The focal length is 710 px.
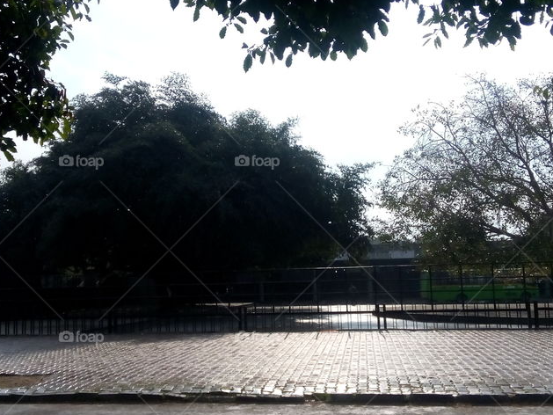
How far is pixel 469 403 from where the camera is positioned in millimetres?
9482

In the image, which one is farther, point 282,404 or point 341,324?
point 341,324

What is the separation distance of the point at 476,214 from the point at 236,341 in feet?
42.6

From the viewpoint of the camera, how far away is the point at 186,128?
98.7ft

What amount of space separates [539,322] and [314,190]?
12614mm

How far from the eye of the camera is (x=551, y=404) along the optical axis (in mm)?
9356

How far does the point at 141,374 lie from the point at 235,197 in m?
16.8

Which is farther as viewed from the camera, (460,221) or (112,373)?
(460,221)

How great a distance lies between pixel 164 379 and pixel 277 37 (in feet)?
22.0

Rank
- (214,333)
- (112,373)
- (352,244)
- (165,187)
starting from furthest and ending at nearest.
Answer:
(352,244)
(165,187)
(214,333)
(112,373)

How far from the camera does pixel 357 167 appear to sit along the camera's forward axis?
35.4 meters

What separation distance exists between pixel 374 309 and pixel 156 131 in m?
11.1

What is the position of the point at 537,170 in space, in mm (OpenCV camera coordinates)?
(9598, -1373, 26736)

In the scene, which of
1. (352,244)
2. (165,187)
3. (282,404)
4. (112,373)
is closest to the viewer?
(282,404)

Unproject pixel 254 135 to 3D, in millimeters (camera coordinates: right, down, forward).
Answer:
(-955, -3077, 30559)

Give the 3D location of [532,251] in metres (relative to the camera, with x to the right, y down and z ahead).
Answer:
(9.01, 1.54, 25.56)

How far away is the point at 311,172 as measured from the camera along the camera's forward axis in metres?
30.7

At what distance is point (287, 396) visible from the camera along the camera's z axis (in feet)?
32.2

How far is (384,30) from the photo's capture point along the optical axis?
235 inches

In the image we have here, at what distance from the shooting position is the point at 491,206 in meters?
26.8

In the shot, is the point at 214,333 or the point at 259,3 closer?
the point at 259,3

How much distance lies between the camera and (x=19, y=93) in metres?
8.77

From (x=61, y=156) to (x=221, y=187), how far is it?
6.66 meters
